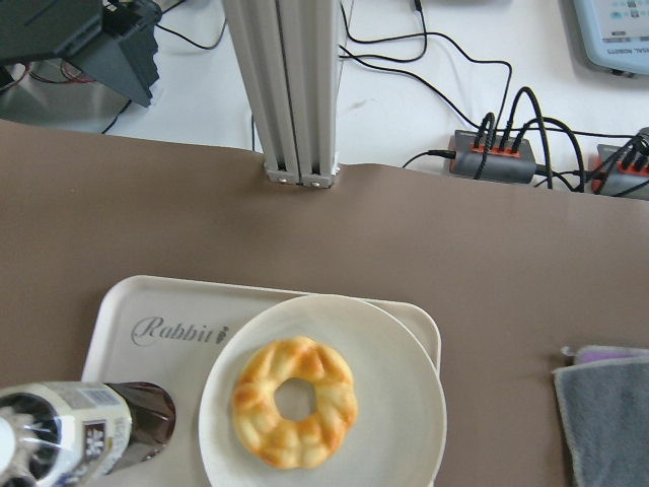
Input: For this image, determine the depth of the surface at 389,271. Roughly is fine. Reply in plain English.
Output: The depth is 17 in.
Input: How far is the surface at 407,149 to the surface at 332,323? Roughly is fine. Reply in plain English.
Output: Around 11 in.
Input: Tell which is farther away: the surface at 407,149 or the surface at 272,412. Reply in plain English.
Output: the surface at 407,149
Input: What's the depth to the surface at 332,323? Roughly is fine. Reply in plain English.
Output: It's about 16 in away.
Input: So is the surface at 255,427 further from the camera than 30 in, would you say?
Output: no
